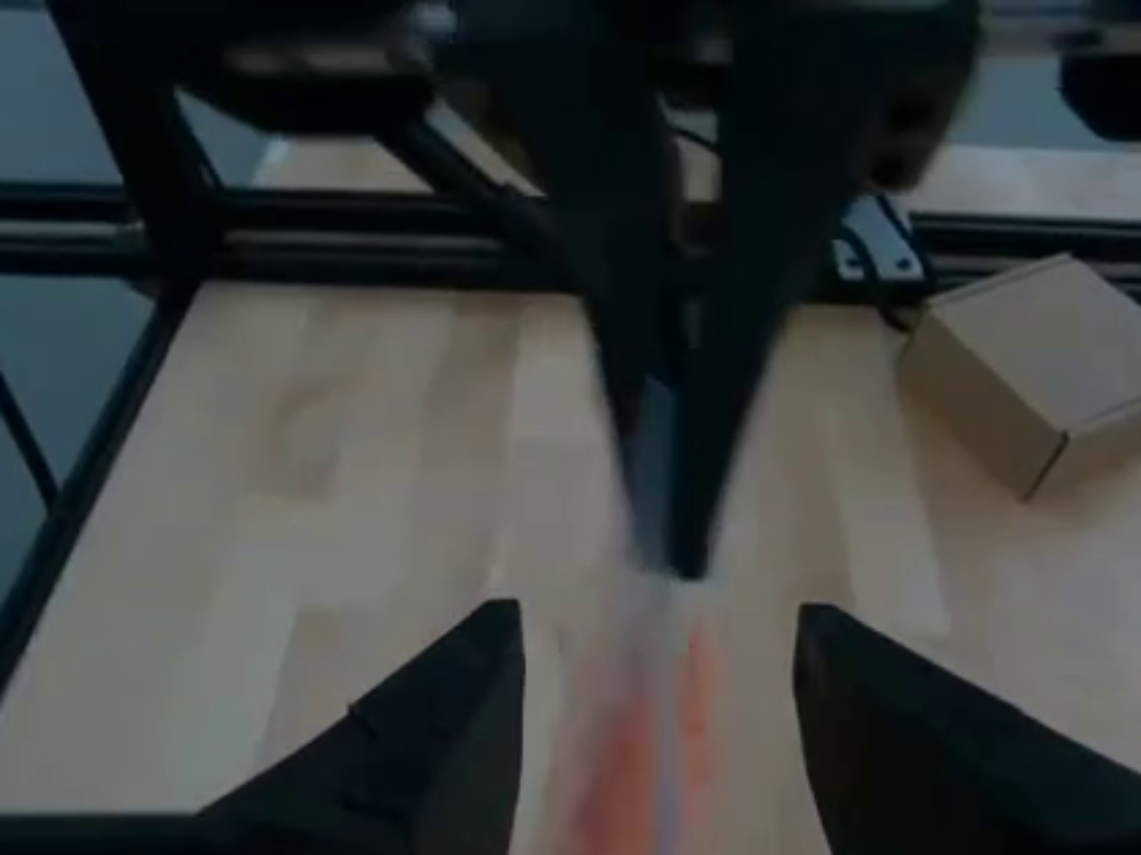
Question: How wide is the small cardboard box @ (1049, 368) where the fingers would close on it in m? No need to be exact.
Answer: 0.12

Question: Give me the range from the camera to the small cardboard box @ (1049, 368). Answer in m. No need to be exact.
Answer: 0.43

